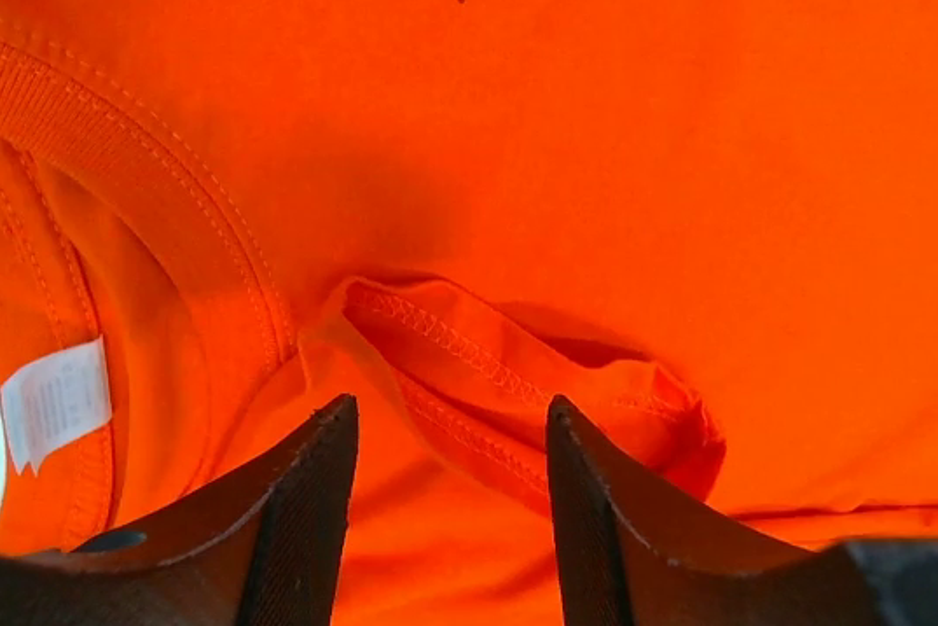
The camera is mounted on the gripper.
Q1. Would turning the camera left reduce the error in centring the white size label @ 53,401?
A1. Yes.

Q2. In a top-bottom mirrored copy of this photo, which side shows the collar @ 88,130, right or left?
A2. Left.

Q3. If this image is rotated 90 degrees counterclockwise, would the white size label @ 53,401 end up above or below the gripper?
A3. Below.

